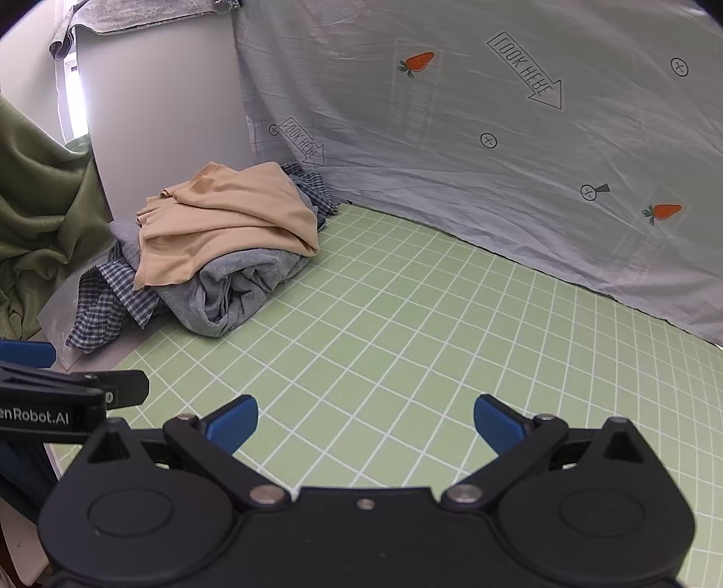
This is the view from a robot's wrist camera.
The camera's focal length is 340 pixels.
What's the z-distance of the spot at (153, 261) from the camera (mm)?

357 mm.

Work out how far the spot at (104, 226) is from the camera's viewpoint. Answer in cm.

47.9 cm.

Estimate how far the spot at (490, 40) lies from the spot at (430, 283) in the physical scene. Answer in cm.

40.1 cm.

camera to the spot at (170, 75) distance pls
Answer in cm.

48.4 cm.

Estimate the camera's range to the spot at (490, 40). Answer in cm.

36.0 cm.

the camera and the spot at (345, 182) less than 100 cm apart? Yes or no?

Yes.

